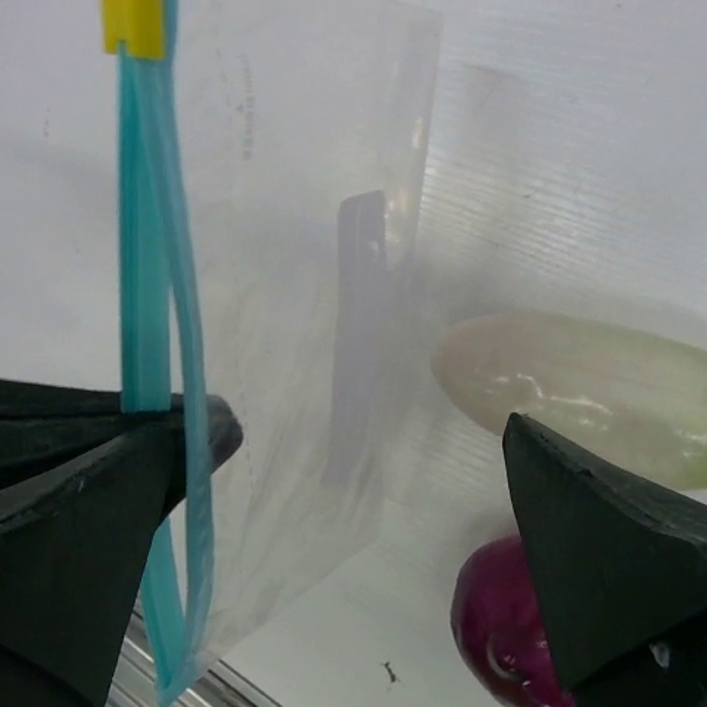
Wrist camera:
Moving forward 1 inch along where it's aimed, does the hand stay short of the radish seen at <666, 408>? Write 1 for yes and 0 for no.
1

